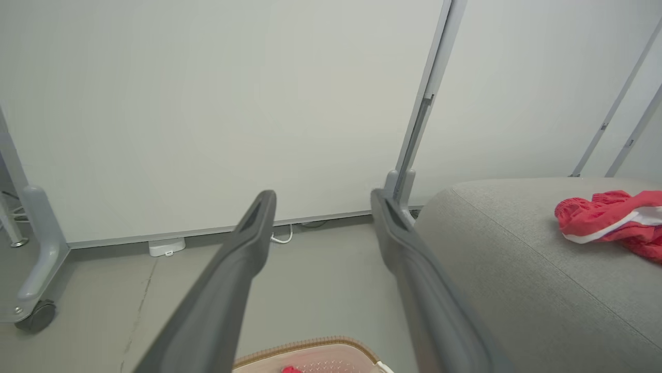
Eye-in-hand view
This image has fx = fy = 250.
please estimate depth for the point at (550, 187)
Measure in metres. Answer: 0.61 meters or so.
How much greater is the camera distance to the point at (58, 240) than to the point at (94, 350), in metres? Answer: Around 0.10 meters, I think.
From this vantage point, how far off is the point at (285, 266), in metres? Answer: 0.74 meters or so.
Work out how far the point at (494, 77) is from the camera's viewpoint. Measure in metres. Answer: 0.83 meters.
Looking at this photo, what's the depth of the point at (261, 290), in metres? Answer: Its depth is about 0.66 meters.
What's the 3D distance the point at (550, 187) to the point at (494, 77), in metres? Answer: Around 0.42 meters.
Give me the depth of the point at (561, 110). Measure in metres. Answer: Its depth is about 1.02 meters.
